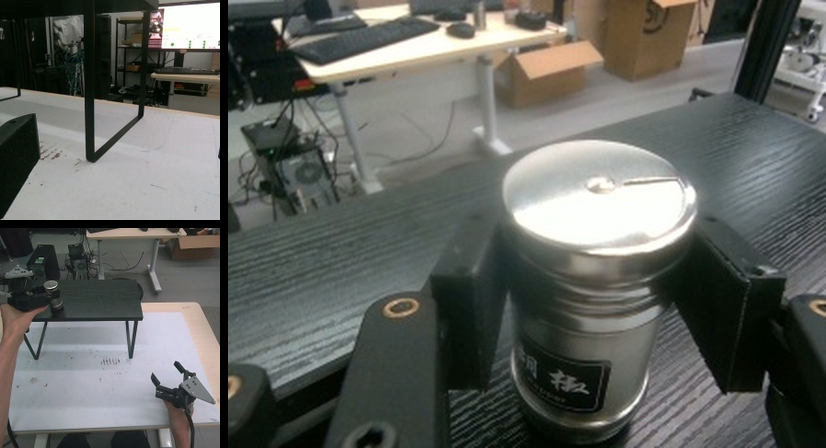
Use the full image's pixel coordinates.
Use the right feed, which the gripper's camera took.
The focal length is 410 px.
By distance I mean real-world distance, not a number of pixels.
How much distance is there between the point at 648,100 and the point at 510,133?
917mm

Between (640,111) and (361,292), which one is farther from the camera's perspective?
(640,111)

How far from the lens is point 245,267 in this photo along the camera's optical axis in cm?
18.3

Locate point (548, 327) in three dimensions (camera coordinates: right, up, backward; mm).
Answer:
(4, -20, -77)

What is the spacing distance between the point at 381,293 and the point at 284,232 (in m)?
0.068

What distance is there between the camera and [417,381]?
55 mm

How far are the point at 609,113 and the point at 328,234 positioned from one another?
220.4cm

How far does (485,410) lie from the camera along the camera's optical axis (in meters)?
0.133

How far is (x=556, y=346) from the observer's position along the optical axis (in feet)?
0.257

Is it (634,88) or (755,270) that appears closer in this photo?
(755,270)

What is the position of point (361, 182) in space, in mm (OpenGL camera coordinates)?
(-622, 159, -1569)

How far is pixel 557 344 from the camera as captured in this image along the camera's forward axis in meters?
0.078

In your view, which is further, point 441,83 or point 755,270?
point 441,83

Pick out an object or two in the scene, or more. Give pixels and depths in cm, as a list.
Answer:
- black raised shelf (808, 187): 22.8 cm
- steel canister (593, 281): 6.7 cm

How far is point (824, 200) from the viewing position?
21.9cm

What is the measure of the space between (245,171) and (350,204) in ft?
6.668

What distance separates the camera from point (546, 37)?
4.218 ft

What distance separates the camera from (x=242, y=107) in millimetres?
2308
